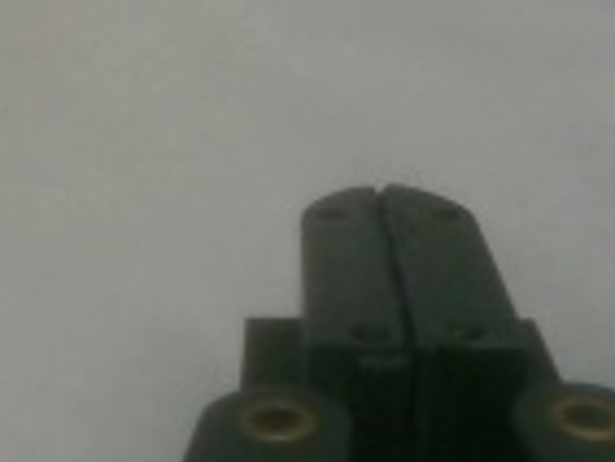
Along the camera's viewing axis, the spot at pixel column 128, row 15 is 7 in out.
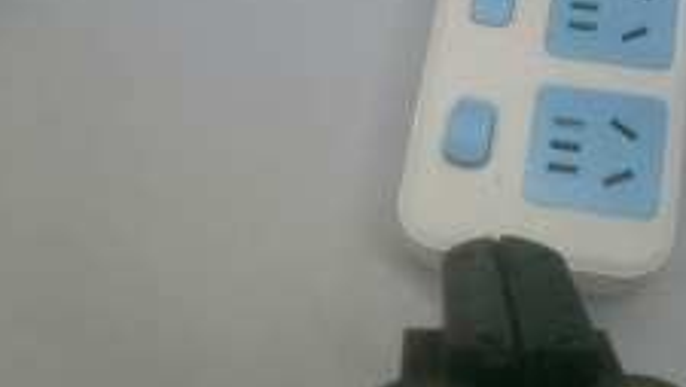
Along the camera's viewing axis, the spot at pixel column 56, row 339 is 8 in out.
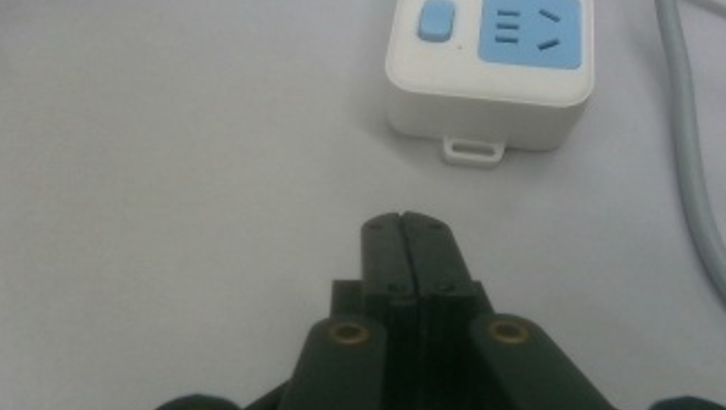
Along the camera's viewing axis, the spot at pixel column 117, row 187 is 7 in out.
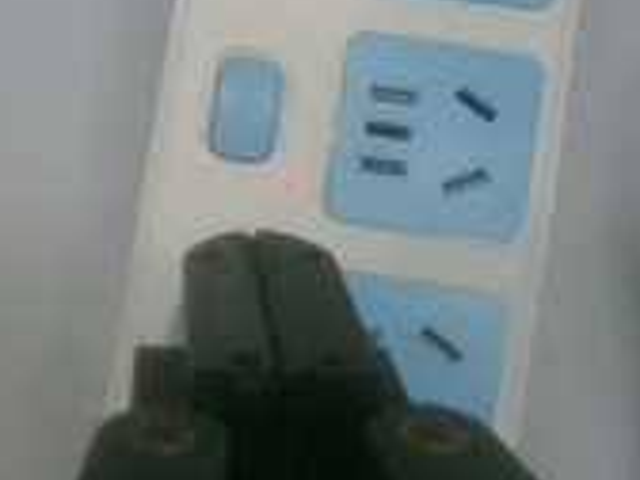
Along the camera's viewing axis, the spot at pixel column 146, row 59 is 7 in out.
